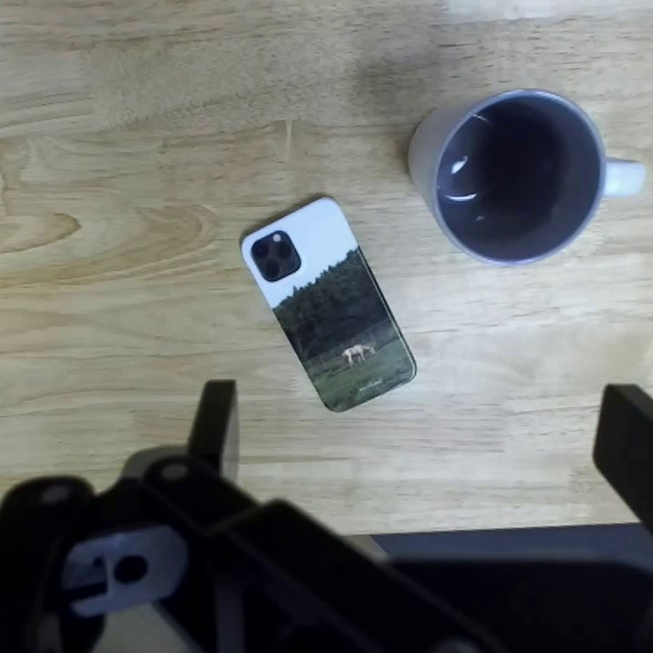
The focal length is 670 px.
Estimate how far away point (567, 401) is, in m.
0.505
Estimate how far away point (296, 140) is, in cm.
44.3
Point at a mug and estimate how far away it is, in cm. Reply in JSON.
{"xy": [516, 177], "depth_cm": 42.9}
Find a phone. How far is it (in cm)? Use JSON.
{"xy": [334, 305], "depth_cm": 47.1}
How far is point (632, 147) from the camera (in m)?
0.441
